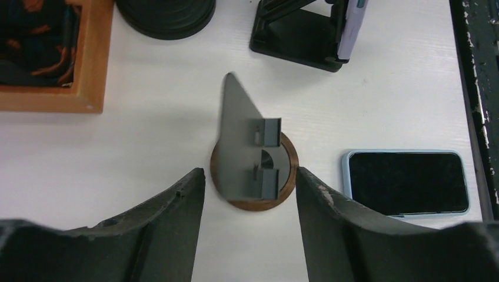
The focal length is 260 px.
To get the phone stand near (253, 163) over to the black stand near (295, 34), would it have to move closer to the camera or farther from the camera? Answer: Farther.
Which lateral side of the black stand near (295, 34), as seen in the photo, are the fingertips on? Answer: Left.
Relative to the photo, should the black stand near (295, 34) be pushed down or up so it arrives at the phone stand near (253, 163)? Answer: Down.
